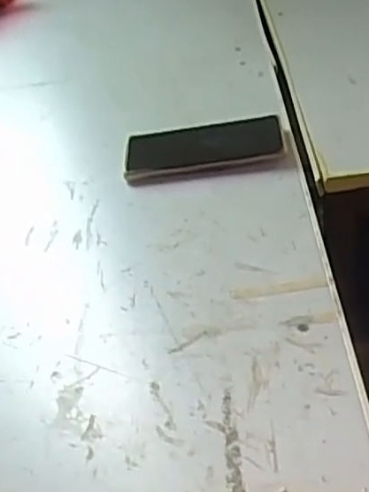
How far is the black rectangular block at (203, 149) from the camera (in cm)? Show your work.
Opposite edges: (124, 159), (282, 135)
True span ≈ 15.8 cm
Span in pixels = √((282 − 124)² + (159 − 135)²) = 160 px
Focal length ≈ 690 px
Distance from the camera = focal length × true span / span in pixels = 690 × 15.8 / 160 = 68.1 cm
